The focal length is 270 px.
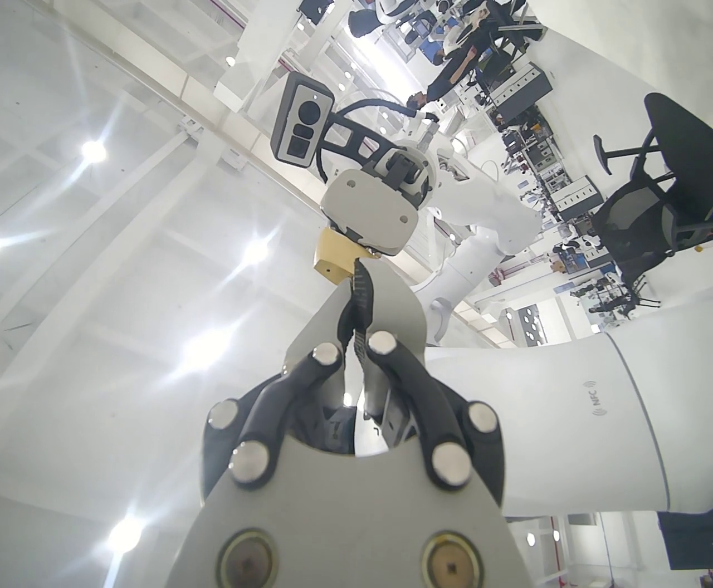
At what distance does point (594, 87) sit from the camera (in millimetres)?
2093

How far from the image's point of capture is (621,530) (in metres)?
3.27

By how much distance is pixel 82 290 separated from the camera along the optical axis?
10.437 feet

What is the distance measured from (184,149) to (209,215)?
4.235ft

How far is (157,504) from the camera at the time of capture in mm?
3055

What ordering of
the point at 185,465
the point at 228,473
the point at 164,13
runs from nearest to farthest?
the point at 228,473, the point at 185,465, the point at 164,13

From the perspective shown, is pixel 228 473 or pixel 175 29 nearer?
pixel 228 473

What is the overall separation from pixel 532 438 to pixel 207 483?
372mm

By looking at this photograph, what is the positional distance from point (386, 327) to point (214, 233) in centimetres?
471.7

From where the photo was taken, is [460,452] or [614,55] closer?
[460,452]

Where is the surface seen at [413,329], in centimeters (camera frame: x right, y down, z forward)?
(2.1, 1.6, 9.5)

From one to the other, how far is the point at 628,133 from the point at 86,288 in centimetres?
592.3

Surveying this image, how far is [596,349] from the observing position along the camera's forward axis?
0.31 meters

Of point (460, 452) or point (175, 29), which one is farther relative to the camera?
point (175, 29)

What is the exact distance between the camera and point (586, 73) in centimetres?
208.9

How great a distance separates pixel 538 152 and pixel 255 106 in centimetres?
467.0

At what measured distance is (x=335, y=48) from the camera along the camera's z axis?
4981 millimetres

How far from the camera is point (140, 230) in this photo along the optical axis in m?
3.66

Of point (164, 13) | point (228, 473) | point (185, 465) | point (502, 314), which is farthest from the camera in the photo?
point (502, 314)

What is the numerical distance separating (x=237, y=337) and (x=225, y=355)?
296 mm

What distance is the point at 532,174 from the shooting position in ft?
13.75

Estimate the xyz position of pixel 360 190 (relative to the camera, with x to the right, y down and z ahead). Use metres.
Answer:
(0.003, -0.056, 0.161)

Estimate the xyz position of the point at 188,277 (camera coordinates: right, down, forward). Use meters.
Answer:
(-2.464, -0.093, 3.861)
